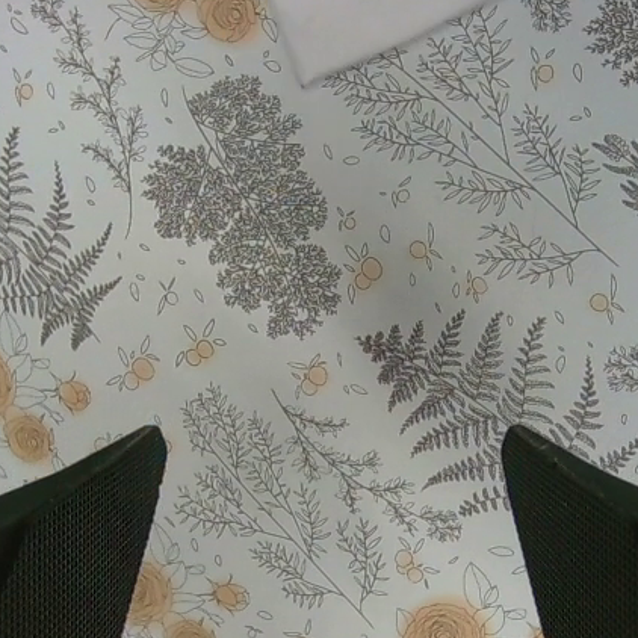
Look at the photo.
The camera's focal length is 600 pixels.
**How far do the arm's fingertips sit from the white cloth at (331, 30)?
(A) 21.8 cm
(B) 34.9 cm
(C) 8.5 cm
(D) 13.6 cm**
A

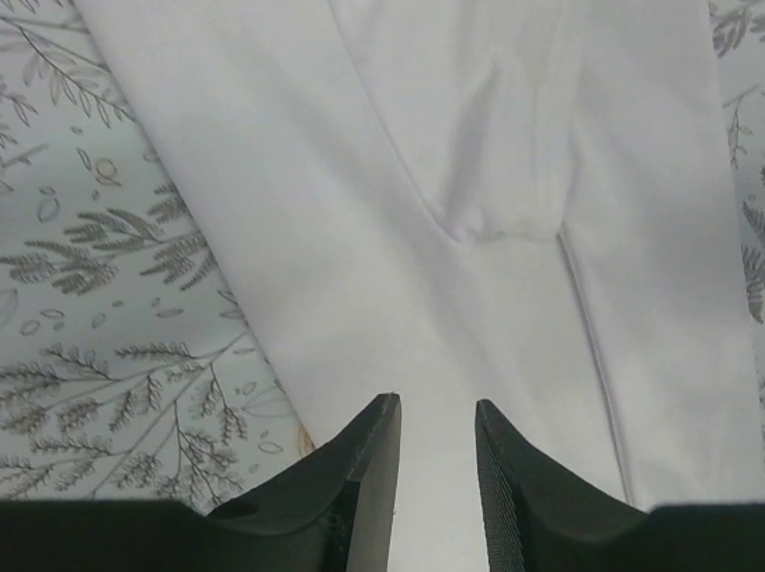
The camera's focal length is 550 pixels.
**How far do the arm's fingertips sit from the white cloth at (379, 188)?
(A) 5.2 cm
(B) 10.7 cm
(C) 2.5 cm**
B

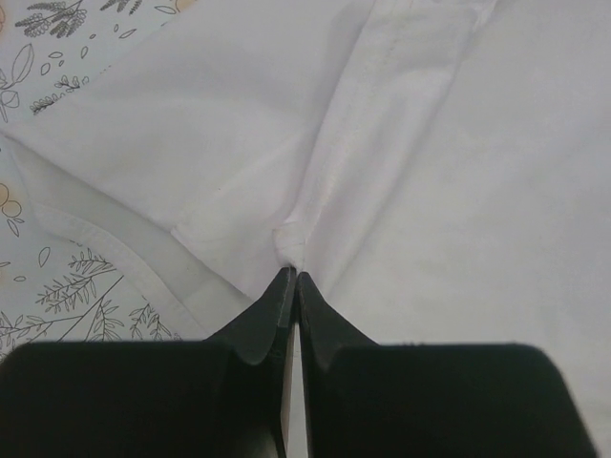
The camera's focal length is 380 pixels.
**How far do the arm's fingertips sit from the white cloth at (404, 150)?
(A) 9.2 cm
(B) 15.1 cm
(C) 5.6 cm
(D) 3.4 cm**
A

